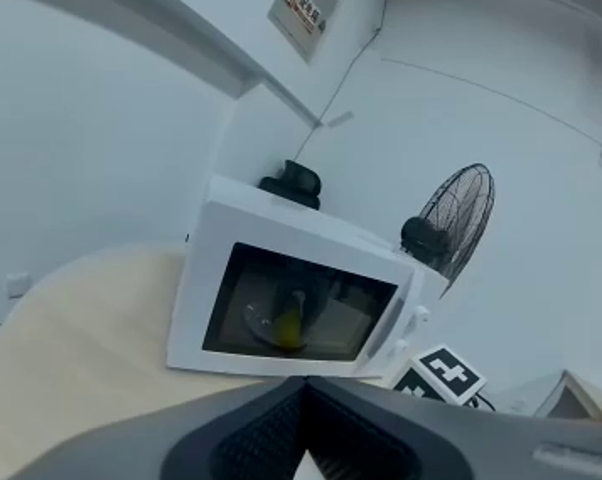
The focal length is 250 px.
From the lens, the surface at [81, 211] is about 80.1 centimeters away.
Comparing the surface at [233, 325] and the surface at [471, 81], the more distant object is the surface at [471, 81].
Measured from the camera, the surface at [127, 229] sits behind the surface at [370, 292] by 63.4 centimeters.
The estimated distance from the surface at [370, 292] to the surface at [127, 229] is 109.5 centimeters.
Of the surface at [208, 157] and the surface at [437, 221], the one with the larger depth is the surface at [208, 157].
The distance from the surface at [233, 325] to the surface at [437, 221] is 100.0 centimeters.
